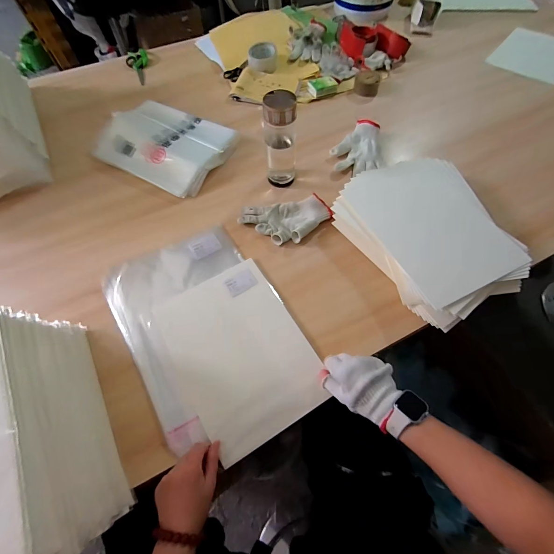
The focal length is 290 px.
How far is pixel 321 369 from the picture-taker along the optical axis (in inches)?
18.84

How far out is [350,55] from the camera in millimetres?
890

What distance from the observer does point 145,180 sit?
0.682 m

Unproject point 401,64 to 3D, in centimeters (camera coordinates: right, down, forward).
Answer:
(38.4, -65.4, 89.4)

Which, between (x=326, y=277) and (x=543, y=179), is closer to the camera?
(x=326, y=277)

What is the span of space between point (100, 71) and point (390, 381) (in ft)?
3.873

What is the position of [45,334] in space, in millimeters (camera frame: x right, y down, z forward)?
(-345, 85, 433)

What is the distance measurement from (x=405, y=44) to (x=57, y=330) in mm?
1146

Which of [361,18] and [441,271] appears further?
[361,18]

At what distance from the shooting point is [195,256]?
581 mm

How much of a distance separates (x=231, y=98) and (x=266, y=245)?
510 mm

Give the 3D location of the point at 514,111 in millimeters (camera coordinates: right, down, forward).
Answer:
(604, -420, 739)

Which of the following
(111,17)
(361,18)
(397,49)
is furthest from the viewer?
(111,17)

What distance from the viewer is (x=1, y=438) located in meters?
0.295

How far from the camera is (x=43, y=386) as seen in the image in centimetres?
37.2

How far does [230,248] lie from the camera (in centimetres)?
59.3

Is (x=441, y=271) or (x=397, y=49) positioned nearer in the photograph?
(x=441, y=271)

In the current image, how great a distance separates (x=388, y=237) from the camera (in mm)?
678

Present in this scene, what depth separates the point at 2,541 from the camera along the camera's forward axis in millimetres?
260

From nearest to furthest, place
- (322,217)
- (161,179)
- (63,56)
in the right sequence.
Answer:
(322,217)
(161,179)
(63,56)

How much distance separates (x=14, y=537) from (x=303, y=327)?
41.3 centimetres

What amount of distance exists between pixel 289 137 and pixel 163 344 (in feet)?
1.552

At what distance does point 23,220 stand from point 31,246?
7.6 centimetres
